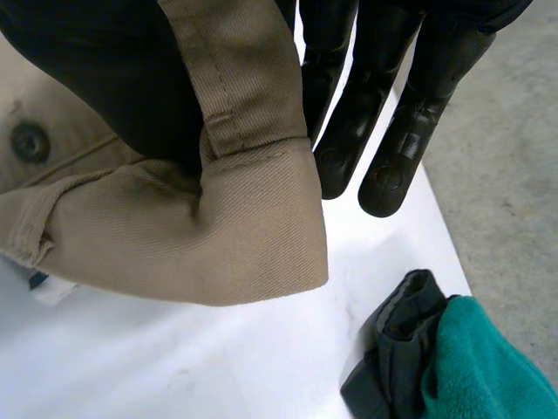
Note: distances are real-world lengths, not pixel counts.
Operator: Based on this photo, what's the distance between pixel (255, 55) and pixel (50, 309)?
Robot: 183 mm
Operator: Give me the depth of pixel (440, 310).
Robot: 407 mm
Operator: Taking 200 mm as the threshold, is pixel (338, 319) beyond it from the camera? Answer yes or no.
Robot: Yes
